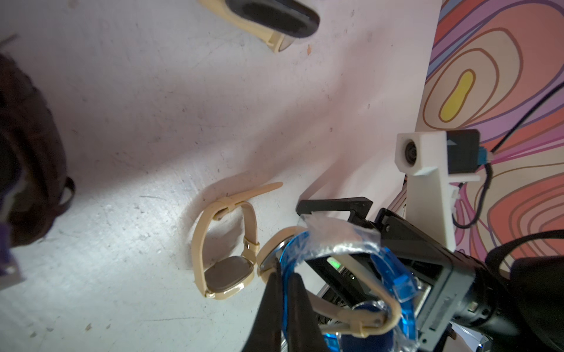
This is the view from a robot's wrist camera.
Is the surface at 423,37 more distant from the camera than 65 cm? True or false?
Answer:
False
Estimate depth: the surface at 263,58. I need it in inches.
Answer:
5.1 in
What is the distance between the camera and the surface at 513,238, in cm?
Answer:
41.0 cm
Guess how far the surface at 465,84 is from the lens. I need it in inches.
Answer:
14.6 in
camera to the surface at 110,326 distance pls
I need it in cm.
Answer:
11.6 cm
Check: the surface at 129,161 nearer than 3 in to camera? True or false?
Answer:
False
